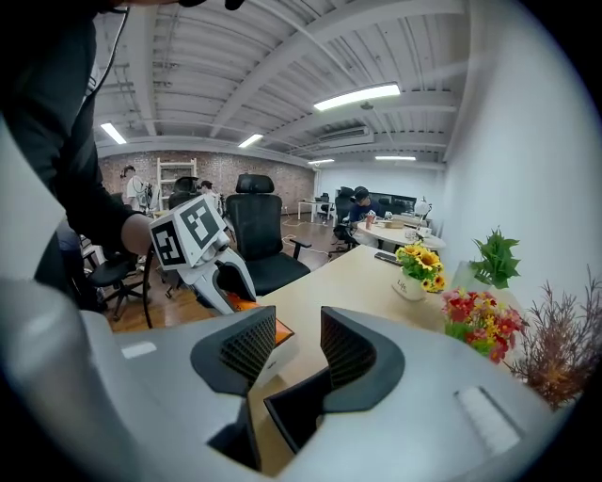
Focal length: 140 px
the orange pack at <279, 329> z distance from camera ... 0.176m.
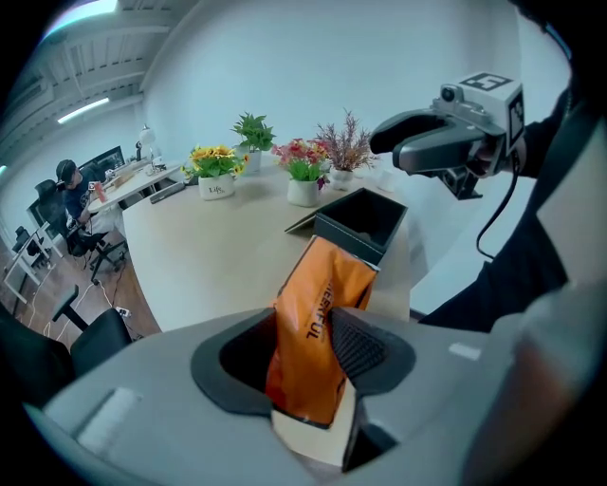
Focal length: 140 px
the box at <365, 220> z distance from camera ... 0.374m.
